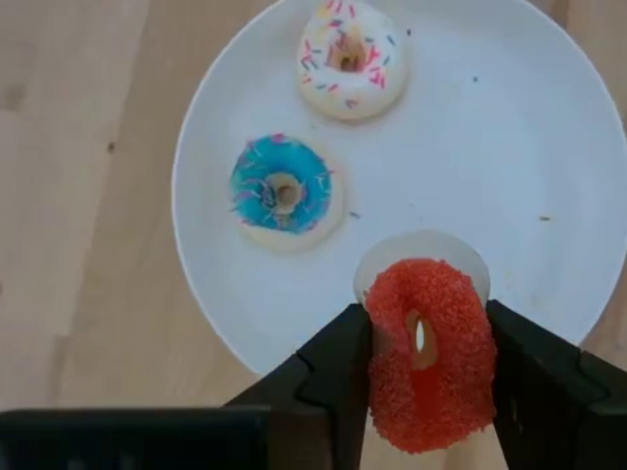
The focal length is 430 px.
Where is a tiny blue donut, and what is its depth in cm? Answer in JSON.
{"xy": [287, 186], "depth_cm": 19.3}
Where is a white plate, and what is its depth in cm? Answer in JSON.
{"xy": [491, 157], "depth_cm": 21.0}
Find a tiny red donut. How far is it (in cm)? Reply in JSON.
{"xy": [430, 383], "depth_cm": 8.7}
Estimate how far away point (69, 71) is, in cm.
20.9
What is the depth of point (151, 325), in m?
0.211
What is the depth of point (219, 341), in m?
0.212
